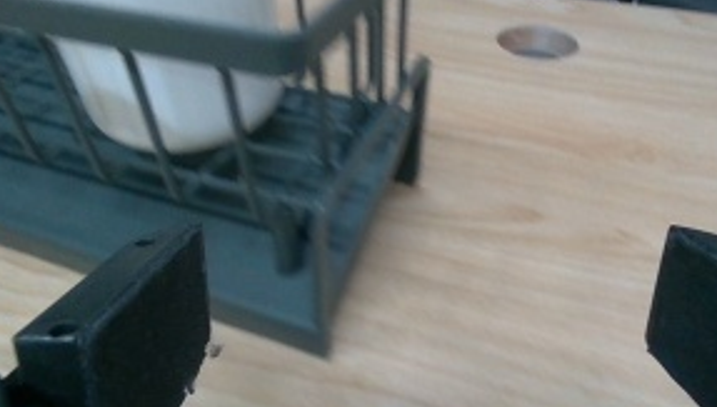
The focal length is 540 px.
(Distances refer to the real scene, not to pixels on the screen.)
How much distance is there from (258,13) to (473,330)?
12.1 cm

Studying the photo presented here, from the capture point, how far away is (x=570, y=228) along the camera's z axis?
211 millimetres

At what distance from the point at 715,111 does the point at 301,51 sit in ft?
0.846

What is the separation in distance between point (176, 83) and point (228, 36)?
0.193 ft

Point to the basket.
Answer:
(223, 168)

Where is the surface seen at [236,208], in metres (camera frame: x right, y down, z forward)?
(-0.042, 0.002, 0.187)

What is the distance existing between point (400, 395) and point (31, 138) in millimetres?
163

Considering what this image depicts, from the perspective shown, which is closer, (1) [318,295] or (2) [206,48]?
(2) [206,48]

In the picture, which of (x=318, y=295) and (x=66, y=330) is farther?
(x=318, y=295)

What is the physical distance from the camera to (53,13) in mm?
125

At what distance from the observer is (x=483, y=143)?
25.8 centimetres

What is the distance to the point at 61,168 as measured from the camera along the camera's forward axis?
0.208m

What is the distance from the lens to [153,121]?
0.149m

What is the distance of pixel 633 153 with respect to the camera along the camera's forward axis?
248 mm

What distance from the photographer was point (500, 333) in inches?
6.85

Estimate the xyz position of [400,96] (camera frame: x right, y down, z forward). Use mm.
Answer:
(14, -35, 180)

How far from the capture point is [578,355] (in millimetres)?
167

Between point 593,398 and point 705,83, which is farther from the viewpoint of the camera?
point 705,83
